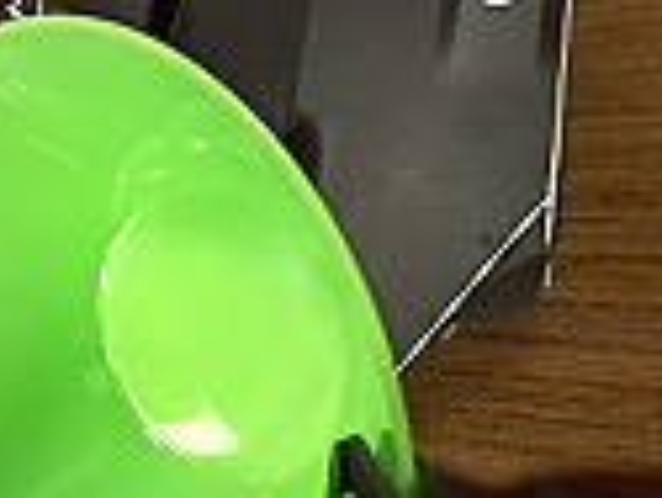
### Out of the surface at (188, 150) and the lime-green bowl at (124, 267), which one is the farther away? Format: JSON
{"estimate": "lime-green bowl at (124, 267)"}

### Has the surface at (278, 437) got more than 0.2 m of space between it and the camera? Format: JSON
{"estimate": false}

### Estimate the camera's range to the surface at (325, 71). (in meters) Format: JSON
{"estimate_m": 0.439}

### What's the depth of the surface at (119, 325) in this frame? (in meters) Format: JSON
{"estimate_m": 0.177}

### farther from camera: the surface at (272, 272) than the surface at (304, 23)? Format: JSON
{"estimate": false}

